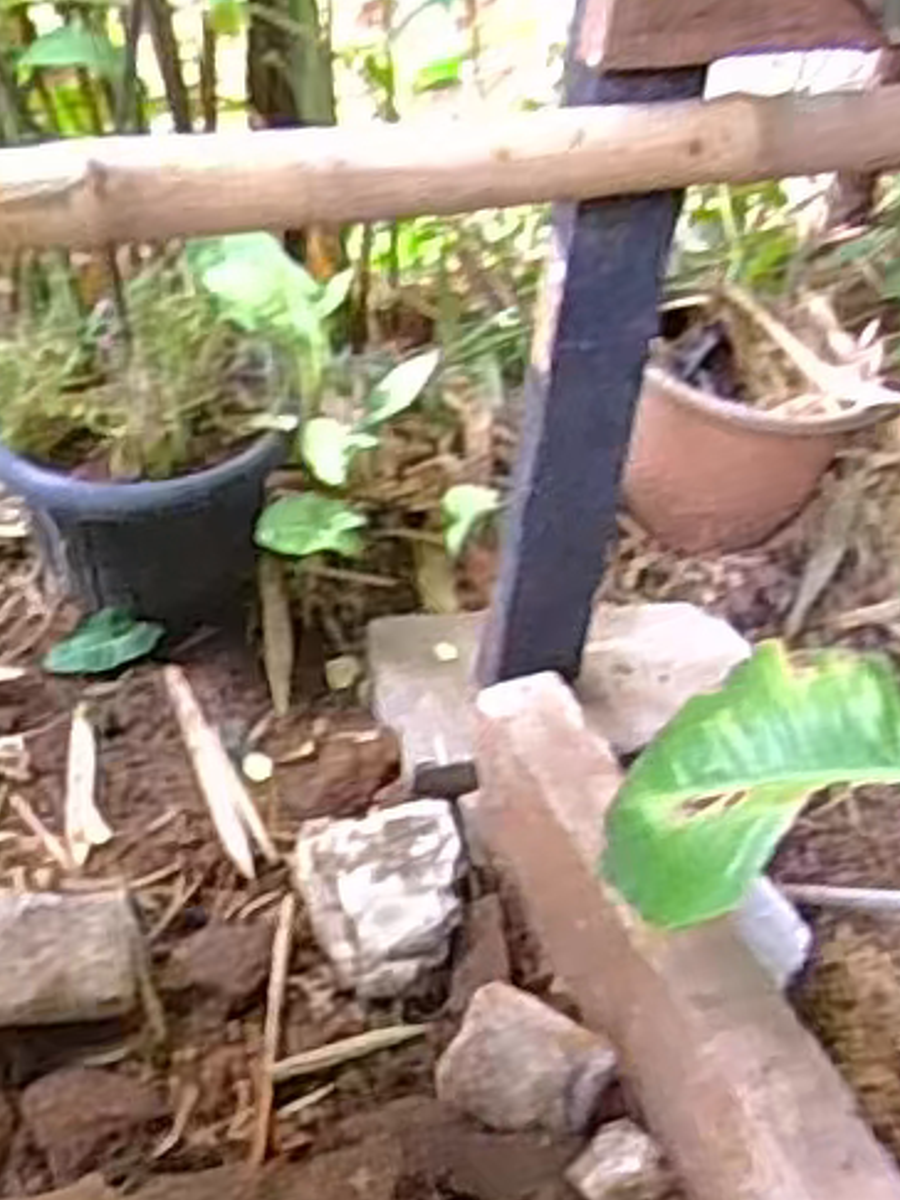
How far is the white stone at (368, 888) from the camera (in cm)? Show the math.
Edges: (376, 809), (376, 1001)
Real size ~ 15.3 cm
Apparent size = 1001 - 809 = 192 px
Focal length ~ 1470 px
Distance = focal length * real size / apparent size = 1470 * 15.3 / 192 = 117.1 cm
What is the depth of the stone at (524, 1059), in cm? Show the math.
Edges: (455, 1032), (598, 1109)
Real size ~ 11.6 cm
Apparent size = sqrt((598 - 455)**2 + (1109 - 1032)**2) = 162 px
Distance = focal length * real size / apparent size = 1470 * 11.6 / 162 = 105.3 cm
